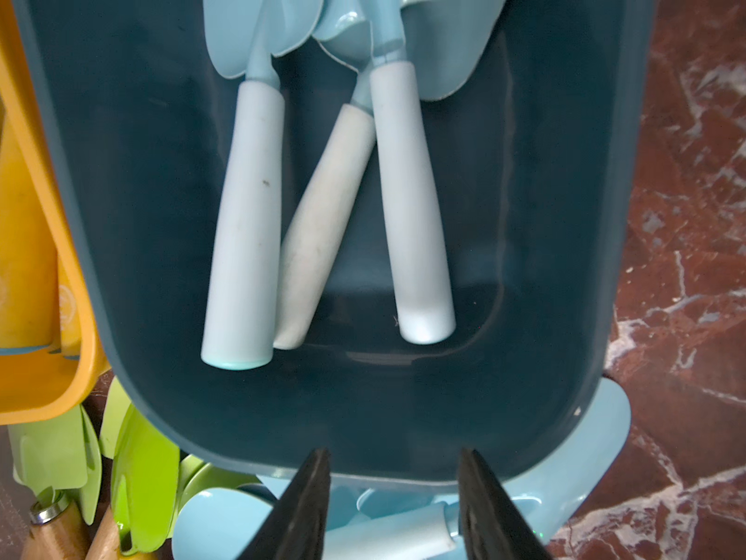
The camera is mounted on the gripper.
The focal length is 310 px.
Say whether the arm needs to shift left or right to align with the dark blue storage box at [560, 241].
right

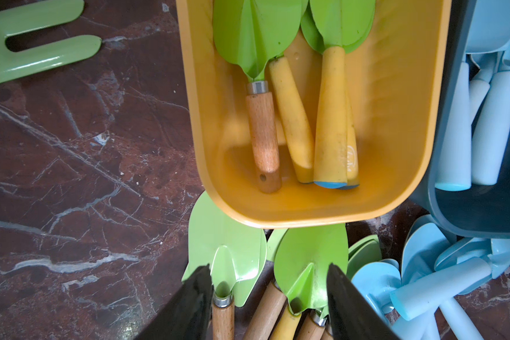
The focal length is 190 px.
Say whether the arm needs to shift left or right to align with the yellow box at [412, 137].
right

